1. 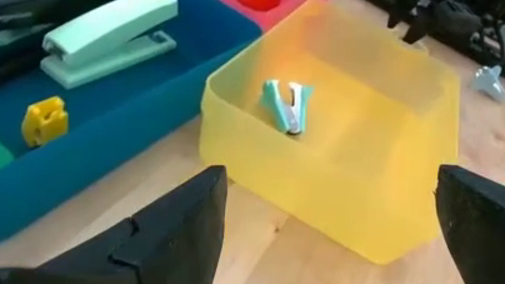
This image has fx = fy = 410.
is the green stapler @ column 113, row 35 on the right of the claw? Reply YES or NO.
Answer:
NO
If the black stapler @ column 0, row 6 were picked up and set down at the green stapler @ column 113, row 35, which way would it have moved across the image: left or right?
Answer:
right
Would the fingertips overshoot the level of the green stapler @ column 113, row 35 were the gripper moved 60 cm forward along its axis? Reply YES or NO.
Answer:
YES
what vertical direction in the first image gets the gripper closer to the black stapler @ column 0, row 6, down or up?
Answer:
up
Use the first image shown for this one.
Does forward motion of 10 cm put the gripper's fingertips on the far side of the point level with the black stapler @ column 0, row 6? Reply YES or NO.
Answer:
NO
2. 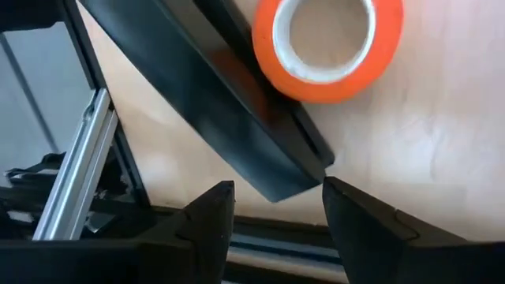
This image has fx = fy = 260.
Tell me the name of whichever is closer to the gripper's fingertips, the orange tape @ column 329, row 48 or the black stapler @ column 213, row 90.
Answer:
the black stapler
